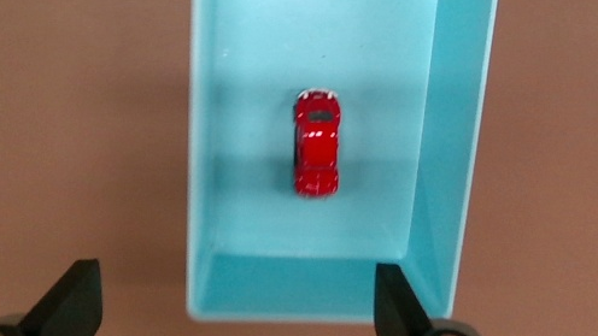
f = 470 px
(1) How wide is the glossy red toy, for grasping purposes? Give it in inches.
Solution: 1.6 in
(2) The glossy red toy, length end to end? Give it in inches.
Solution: 4.2 in
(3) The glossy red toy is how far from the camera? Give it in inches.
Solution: 17.8 in
